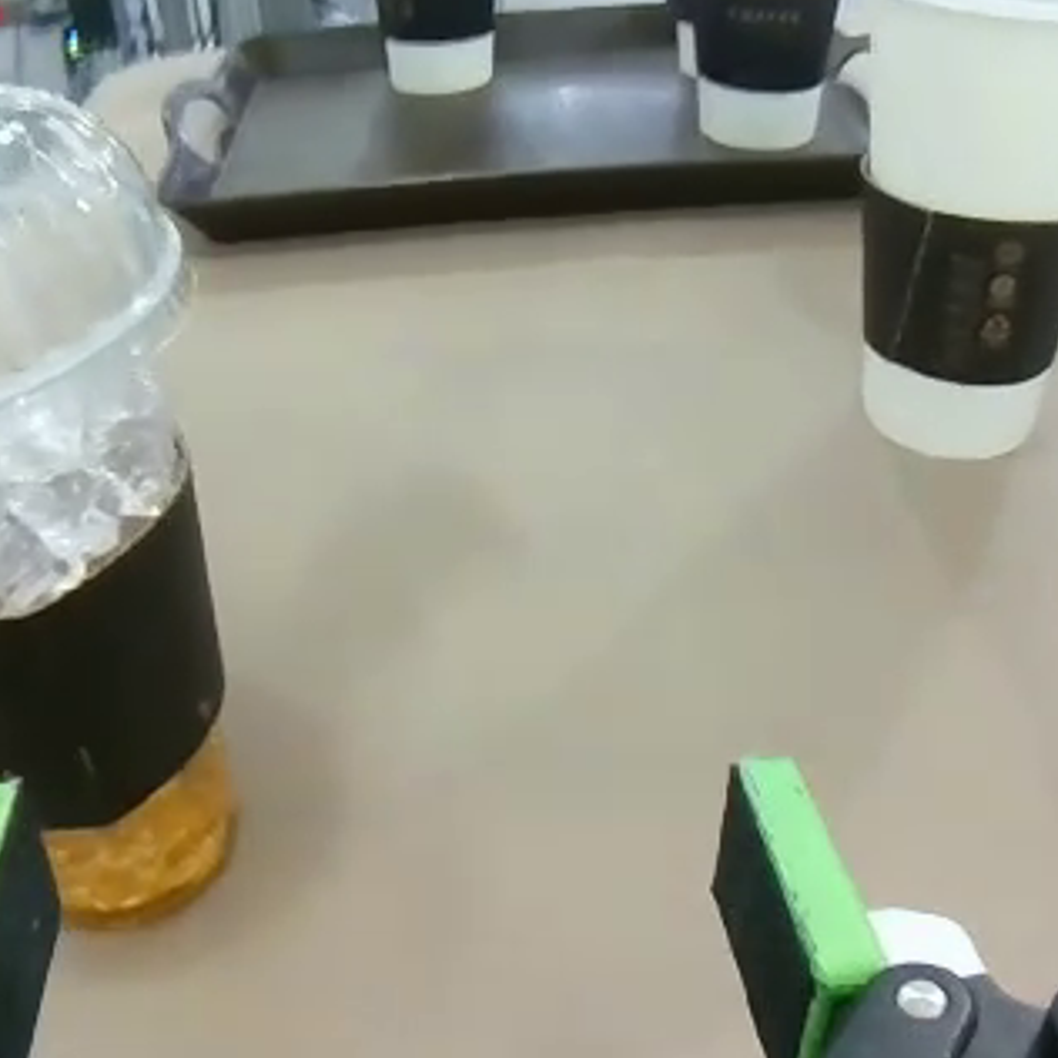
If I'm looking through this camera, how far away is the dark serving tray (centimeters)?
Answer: 66.1
